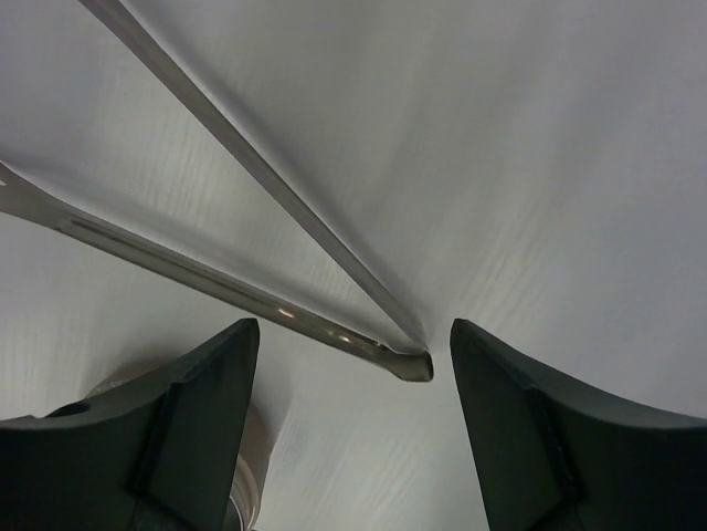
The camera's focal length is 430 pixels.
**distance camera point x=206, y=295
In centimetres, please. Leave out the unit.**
22.4

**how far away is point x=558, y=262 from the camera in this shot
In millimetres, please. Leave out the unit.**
211

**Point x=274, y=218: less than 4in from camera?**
No.

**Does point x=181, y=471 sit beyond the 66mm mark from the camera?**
Yes.

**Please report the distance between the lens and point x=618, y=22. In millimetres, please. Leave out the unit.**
170

